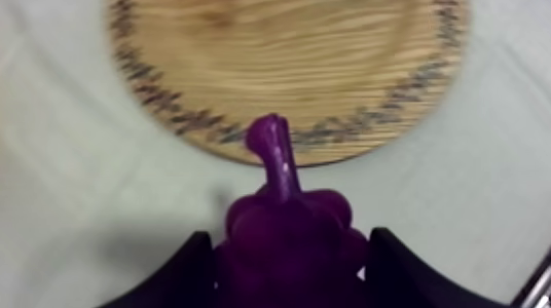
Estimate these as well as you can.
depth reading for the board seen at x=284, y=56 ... 31.9 cm
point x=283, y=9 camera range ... 32.2 cm
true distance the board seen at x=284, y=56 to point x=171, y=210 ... 15.6 cm
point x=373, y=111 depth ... 30.6 cm
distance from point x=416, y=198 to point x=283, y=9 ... 19.4 cm
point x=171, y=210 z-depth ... 31.7 cm
